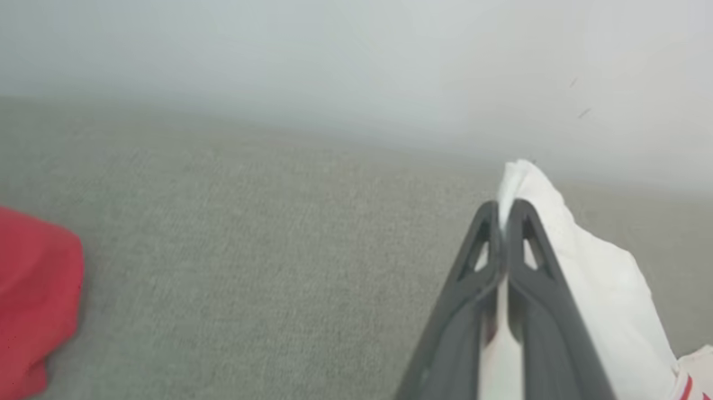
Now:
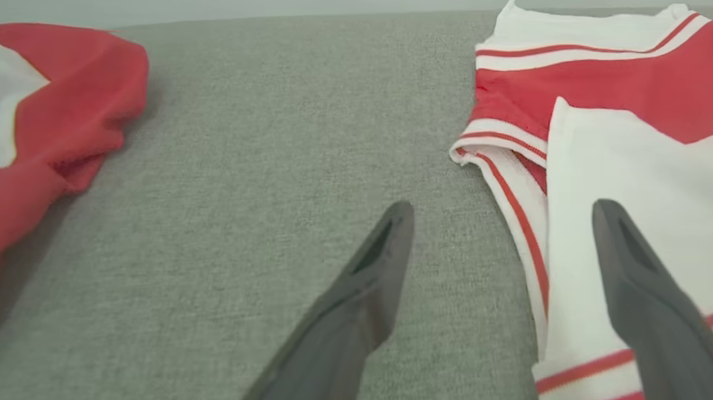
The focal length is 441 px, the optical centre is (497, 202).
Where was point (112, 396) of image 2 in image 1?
out of view
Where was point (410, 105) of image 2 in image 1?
[364, 358]
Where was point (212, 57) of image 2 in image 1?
[158, 237]
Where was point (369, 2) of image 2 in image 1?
[335, 110]
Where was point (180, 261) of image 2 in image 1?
out of view
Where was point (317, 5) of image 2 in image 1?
[278, 102]
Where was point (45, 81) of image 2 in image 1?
out of view
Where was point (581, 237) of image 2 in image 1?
out of view
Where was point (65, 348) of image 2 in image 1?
out of view
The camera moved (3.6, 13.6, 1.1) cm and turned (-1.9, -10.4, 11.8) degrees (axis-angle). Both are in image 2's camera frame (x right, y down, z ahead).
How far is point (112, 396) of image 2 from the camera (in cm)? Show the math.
In image 1: out of view, so can't triangulate
Depth by eye ≈ 13.2 cm
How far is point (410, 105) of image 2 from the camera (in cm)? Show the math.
In image 1: (364, 358)
Lens distortion: small
Corrected for the turn = (364, 358) rotated by (1.9, 10.4, -11.8) degrees = (479, 352)
Parallax in y = 352 - 105 = 247 px
Pixels from centre = 352 - 202 = 150 px
Depth = (focal length × move down - pixels from centre × move ahead) / parallax = (441 × 13.6 - 150 × 1.1) / 247 = (5997.6 - 165) / 247 = 5832.6 / 247 = 23.6 cm
